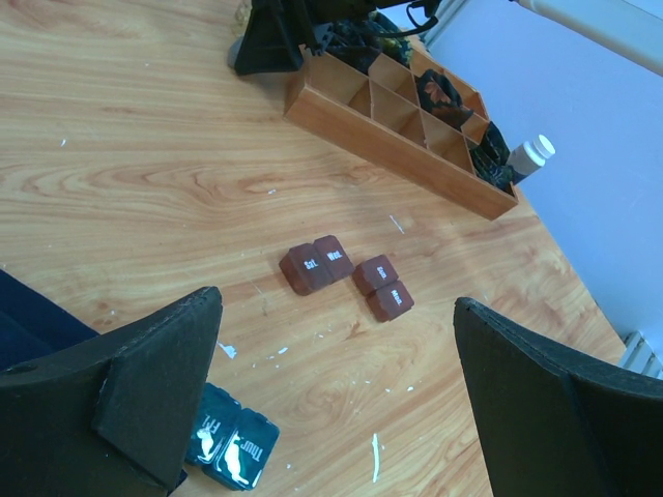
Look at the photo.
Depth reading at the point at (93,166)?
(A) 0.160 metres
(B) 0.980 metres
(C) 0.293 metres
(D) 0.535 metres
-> (C) 0.293 metres
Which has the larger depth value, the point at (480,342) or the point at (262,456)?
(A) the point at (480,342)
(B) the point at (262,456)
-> (B) the point at (262,456)
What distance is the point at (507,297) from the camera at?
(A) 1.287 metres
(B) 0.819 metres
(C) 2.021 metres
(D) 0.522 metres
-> (D) 0.522 metres
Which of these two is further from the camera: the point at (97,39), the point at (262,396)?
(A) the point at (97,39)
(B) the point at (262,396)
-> (A) the point at (97,39)
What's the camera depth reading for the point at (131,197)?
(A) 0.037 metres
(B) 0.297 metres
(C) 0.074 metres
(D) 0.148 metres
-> (B) 0.297 metres
